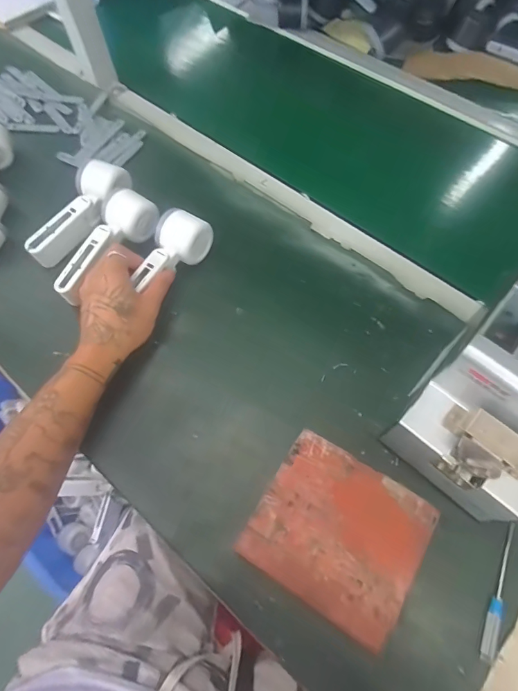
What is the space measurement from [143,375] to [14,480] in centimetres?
16.5

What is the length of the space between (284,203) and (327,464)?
36.6 cm

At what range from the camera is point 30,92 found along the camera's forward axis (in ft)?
2.239

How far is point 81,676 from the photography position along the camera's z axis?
0.434 metres

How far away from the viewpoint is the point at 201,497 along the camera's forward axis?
1.374 feet

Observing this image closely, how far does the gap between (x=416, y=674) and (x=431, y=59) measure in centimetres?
88.0

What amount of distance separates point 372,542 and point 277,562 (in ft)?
0.283

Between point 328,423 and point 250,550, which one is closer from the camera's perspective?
point 250,550

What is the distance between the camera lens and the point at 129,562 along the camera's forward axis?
533 millimetres

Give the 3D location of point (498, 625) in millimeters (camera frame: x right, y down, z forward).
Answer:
(215, 252, 361)

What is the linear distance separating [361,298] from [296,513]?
0.899 ft

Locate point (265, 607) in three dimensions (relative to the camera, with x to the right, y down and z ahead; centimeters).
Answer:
(0.6, 24.5, 37.5)

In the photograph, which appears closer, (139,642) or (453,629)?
(453,629)

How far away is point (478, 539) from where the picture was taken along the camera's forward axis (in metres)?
0.392

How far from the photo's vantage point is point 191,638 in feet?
1.664

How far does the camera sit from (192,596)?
535mm

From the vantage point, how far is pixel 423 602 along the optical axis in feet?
1.221

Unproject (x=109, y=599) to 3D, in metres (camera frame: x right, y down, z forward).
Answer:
(-0.190, 0.322, 0.508)

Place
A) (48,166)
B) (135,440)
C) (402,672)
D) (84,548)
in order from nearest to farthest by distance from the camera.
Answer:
(402,672), (135,440), (48,166), (84,548)

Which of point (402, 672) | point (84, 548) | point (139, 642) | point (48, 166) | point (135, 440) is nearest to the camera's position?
point (402, 672)

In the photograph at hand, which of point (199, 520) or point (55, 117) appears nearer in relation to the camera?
point (199, 520)

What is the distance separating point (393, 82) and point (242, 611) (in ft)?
3.016

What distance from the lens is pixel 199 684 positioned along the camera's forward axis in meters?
0.474
